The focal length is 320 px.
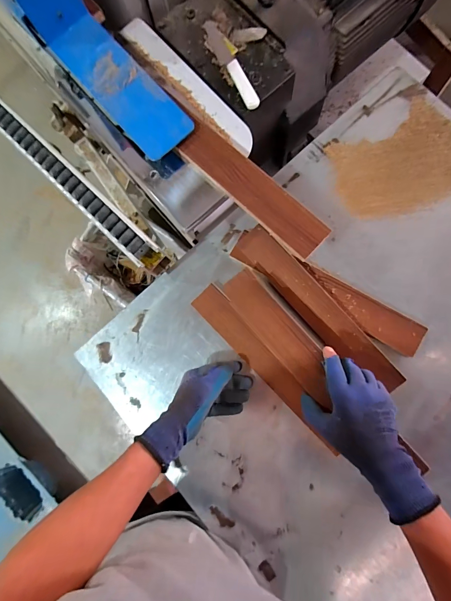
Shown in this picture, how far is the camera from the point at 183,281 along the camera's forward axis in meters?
0.57

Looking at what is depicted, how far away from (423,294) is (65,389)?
1.37 metres

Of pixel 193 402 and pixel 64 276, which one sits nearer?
pixel 193 402

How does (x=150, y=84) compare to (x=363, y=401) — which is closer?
(x=363, y=401)

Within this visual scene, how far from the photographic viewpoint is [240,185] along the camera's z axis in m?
0.44

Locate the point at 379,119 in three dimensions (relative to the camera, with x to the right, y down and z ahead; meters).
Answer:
(0.282, -0.333, 0.580)

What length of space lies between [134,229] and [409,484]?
1.571 ft

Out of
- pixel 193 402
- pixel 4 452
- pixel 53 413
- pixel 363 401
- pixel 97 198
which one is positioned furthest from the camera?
pixel 53 413

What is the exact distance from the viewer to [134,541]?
46.2 cm

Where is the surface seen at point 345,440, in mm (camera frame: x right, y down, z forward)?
(148, 172, 389)

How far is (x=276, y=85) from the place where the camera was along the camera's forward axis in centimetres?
50.9

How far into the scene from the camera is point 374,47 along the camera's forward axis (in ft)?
2.19

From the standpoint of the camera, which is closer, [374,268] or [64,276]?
[374,268]

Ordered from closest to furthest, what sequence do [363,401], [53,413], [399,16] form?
1. [363,401]
2. [399,16]
3. [53,413]

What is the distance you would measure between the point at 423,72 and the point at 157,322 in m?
0.91

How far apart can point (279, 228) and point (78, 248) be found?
3.200 ft

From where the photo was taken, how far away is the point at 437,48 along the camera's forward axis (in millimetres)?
819

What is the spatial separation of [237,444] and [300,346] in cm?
20.8

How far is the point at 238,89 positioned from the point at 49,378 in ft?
4.54

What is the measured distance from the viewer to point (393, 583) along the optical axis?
48.7 centimetres

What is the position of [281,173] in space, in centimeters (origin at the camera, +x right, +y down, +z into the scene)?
(10.4, -23.5, 58.5)

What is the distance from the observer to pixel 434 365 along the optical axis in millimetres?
529

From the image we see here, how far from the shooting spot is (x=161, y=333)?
57.0cm
